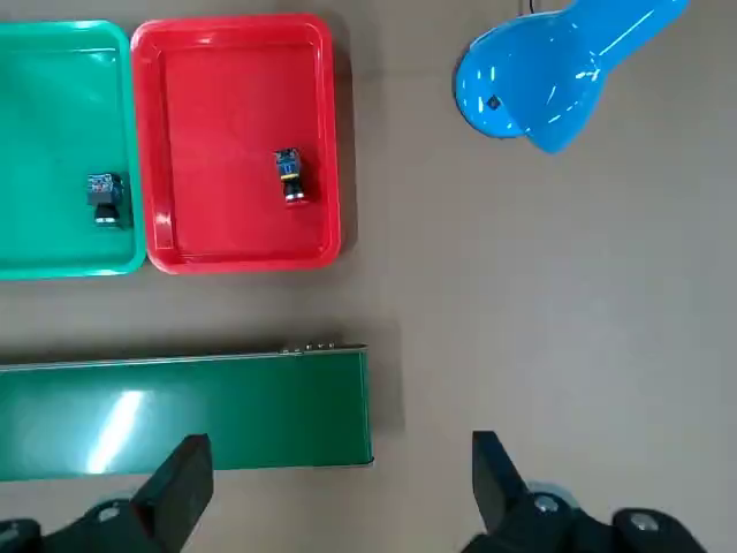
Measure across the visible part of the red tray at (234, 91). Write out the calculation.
Physical size ≈ 26.0 cm
Edges: (141, 148), (335, 139)
Apparent size = √((335 − 141)² + (148 − 139)²) = 194 px
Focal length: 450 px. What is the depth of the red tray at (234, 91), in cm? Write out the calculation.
Depth = focal length × physical size ÷ apparent size = 450 × 26.0 ÷ 194 = 60.3 cm
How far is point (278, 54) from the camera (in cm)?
60.6
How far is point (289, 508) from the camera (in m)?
0.664
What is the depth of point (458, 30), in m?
0.606
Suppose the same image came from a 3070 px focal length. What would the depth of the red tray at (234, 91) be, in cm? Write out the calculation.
Depth = focal length × physical size ÷ apparent size = 3070 × 26.0 ÷ 194 = 411.4 cm
